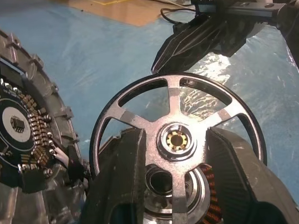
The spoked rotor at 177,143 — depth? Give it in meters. Along the camera's viewing axis, the spoked rotor at 177,143 is 0.098 meters out.
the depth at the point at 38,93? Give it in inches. The estimated depth of the point at 38,93 from the camera is 4.4 inches.
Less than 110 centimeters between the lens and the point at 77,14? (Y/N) Y
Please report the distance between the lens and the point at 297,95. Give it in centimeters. The camera sees the point at 297,95 at a depth of 33.5 centimeters.
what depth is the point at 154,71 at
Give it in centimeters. Along the camera's viewing axis, the point at 154,71 is 16.4 centimeters out.
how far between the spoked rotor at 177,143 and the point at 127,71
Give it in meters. From the spoked rotor at 177,143 to the point at 127,71 it is 0.215 meters.
